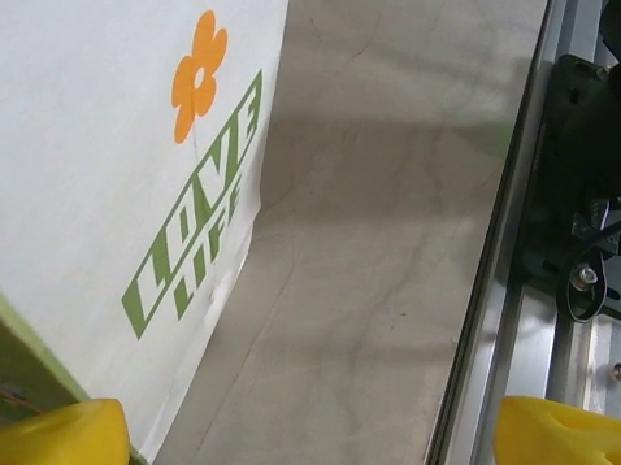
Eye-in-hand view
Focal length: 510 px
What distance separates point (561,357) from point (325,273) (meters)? ~0.13 meters
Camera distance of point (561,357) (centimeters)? About 27 centimeters from the camera.
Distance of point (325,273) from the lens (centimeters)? It's roughly 26 centimeters from the lens.
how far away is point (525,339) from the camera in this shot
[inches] The depth is 10 inches.
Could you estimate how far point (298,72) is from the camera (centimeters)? Around 33 centimeters.
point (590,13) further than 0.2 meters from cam Yes
